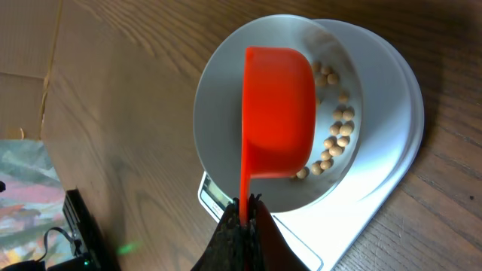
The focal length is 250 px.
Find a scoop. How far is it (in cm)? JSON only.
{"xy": [279, 81], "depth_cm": 9.5}
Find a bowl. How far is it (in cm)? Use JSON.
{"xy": [288, 31], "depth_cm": 14.6}
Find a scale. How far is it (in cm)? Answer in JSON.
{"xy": [321, 228], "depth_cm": 18.7}
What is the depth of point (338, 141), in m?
0.156
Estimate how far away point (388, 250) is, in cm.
17.8
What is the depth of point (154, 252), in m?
0.371
